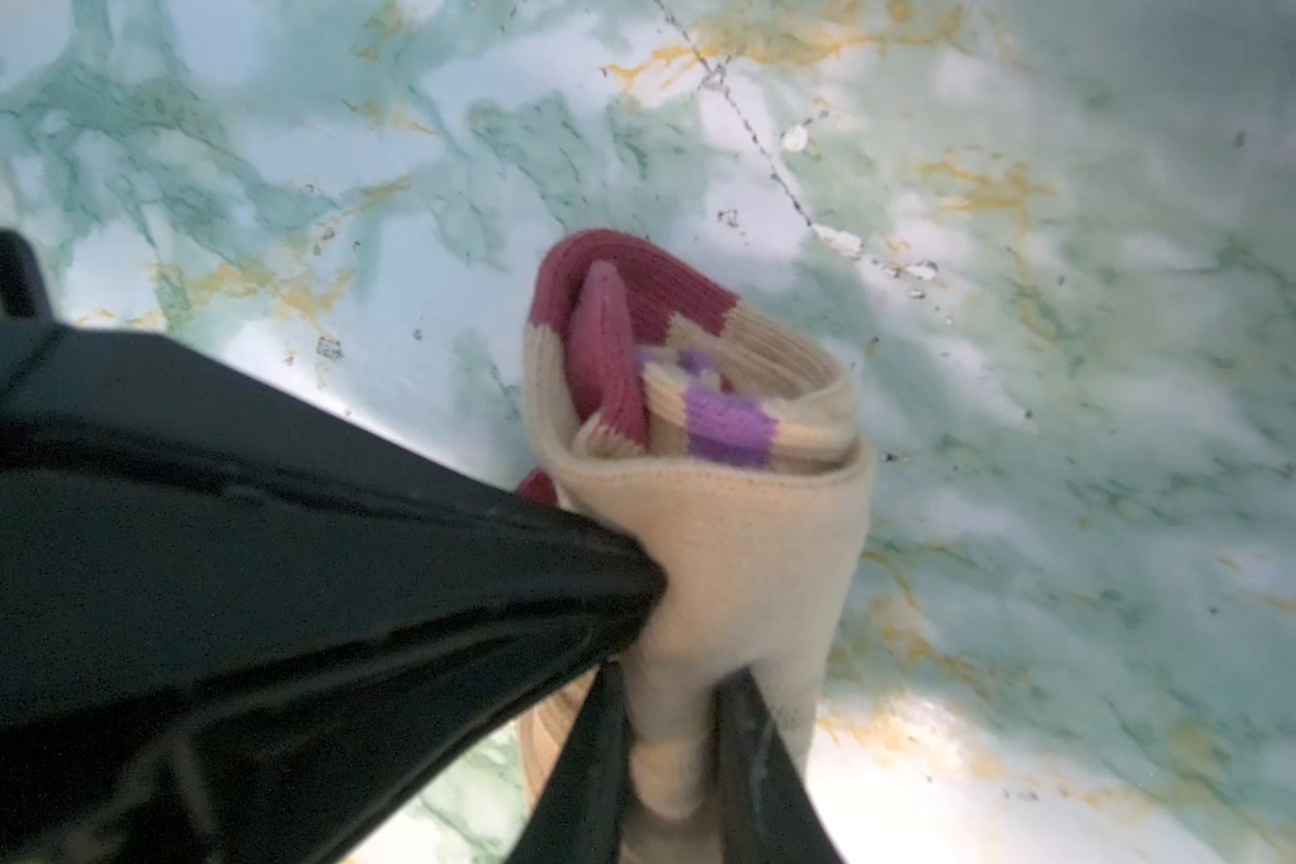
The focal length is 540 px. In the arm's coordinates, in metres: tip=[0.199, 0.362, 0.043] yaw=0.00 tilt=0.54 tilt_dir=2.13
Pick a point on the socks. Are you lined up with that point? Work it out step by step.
Socks: at (722, 497)
Spot straight below the gripper: (661, 689)
Gap right in the picture ≈ 0.014 m
Gap up in the picture ≈ 0.035 m
Picture right, in the arm's axes = (cos(yaw), sin(yaw)) = (cos(0.00), sin(0.00)) = (1.000, 0.000)
Picture up, in the arm's axes = (-sin(yaw), cos(yaw)) = (0.000, 1.000)
Move = gap right * picture right + gap up * picture up = 0.014 * (1.000, 0.000) + 0.035 * (0.000, 1.000) = (0.014, 0.035) m
Goal = tip + move = (0.199, 0.362) + (0.014, 0.035) = (0.213, 0.397) m
Length of the move = sqrt(0.014^2 + 0.035^2) = 0.038 m
Lined up (within 0.02 m)? 0.038 >= 0.02, so no
